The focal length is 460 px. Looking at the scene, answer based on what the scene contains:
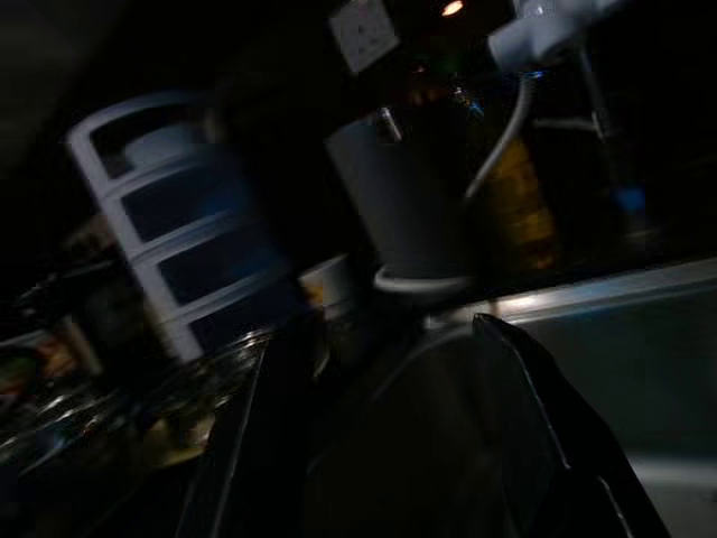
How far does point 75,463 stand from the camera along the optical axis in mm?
382

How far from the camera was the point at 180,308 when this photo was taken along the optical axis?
2.168 feet

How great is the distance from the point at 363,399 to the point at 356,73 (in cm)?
44.9

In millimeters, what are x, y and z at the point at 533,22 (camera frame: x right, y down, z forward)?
(116, -156, 295)

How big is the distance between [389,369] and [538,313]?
6.63 inches

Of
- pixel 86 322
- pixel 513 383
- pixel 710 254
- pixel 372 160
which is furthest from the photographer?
pixel 86 322

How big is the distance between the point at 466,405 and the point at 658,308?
21.7cm

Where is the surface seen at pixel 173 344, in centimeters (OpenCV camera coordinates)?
(-28.3, 12.8, 69.0)

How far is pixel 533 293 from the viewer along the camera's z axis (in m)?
0.48

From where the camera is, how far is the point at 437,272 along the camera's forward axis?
1.778 feet

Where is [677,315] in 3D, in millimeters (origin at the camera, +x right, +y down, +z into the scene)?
(282, 48, 394)

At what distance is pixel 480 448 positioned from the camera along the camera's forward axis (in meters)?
0.51

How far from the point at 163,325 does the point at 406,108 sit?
18.85 inches

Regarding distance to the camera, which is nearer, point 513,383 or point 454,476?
point 513,383

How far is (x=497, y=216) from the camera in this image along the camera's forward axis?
21.40 inches

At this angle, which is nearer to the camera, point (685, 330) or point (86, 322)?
point (685, 330)

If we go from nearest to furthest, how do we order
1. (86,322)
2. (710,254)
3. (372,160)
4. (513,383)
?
(513,383) → (710,254) → (372,160) → (86,322)

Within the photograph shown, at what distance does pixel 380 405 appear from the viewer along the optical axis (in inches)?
17.90

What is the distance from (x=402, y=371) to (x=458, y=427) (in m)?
0.09

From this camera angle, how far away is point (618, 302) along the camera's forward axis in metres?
0.42

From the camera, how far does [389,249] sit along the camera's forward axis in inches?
22.13

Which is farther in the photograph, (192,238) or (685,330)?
(192,238)

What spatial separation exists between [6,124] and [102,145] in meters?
0.39
